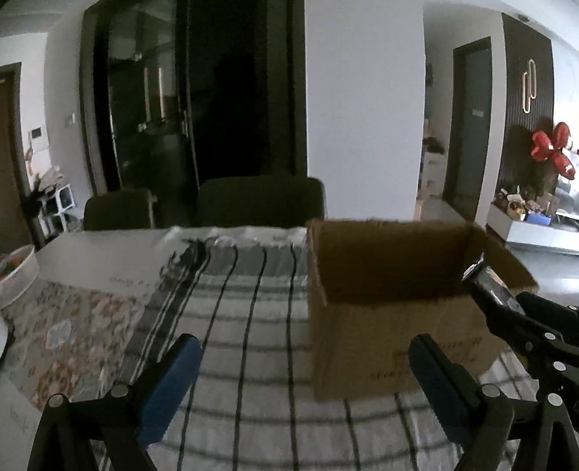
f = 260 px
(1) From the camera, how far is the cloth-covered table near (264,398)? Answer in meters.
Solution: about 0.25 meters
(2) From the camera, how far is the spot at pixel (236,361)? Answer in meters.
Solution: about 0.30 meters
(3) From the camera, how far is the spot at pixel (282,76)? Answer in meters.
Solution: about 1.25 meters
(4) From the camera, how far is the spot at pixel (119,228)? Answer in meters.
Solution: about 0.75 meters
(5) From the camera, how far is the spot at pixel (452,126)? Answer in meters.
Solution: about 2.70 meters
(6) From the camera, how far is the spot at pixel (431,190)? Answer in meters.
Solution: about 3.16 meters
